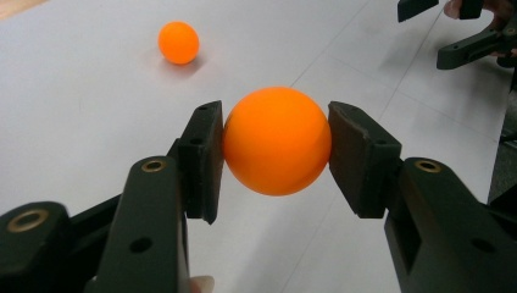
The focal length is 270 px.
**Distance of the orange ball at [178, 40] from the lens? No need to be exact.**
roughly 0.25 m

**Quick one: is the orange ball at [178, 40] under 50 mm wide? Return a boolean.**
true

